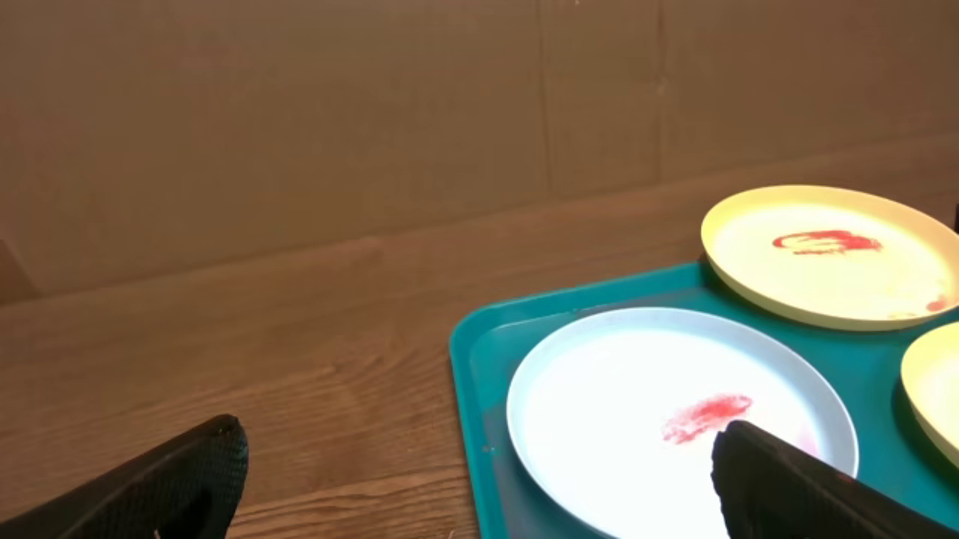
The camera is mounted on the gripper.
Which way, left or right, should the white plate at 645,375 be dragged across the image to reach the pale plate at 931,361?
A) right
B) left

A)

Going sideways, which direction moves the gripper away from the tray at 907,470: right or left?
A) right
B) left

B)

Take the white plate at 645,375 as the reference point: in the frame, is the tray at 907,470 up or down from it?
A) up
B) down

B)

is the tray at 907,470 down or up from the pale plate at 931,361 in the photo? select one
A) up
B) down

B)

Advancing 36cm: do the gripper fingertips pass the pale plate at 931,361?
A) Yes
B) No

A)

